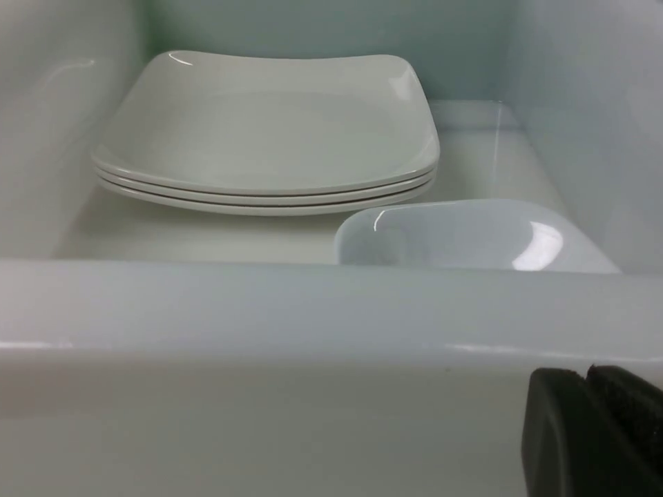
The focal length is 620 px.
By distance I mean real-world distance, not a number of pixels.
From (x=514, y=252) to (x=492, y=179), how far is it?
0.564 ft

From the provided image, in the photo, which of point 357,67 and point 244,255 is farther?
point 357,67

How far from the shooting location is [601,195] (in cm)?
39.2

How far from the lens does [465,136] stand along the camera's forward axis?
539 millimetres

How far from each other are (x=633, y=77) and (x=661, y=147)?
5.5 centimetres

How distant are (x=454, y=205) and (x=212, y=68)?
321mm

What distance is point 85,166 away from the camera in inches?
17.23

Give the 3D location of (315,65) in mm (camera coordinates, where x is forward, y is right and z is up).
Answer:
(571, -15, 167)

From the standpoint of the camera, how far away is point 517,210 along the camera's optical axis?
31.9cm

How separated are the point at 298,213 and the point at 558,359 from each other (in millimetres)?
272

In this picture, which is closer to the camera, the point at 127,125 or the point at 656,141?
the point at 656,141

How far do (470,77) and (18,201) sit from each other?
0.409m

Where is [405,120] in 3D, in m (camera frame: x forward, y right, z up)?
(0.491, 0.058, 0.101)

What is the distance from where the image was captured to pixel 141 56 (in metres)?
0.549

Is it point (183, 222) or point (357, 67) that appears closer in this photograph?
point (183, 222)

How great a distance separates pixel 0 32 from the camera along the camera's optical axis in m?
0.332

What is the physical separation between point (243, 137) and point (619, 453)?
42.4 cm

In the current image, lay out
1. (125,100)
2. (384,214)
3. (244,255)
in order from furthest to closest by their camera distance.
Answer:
(125,100), (244,255), (384,214)

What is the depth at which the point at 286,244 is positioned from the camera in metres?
0.402

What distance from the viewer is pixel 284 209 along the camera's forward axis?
15.63 inches

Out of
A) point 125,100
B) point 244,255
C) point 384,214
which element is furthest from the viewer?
point 125,100

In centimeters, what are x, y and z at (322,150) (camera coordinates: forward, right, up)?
(46.7, -0.7, 7.4)

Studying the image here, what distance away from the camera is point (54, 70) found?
0.393m
